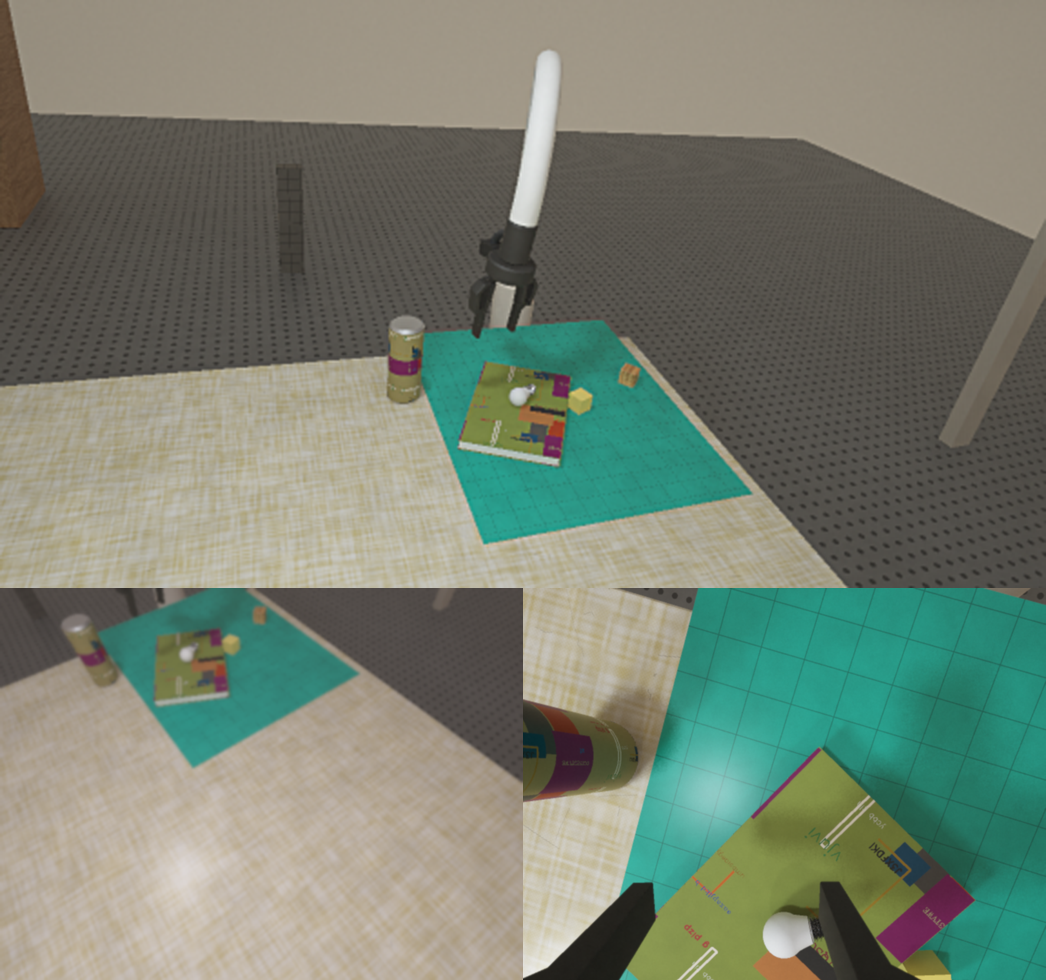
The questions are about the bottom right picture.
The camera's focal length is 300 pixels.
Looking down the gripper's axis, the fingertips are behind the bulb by 6.8 centimeters.
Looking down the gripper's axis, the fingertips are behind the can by 4.8 centimeters.
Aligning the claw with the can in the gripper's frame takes 9.2 centimeters to the left and 5.2 centimeters up.
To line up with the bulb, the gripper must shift right.
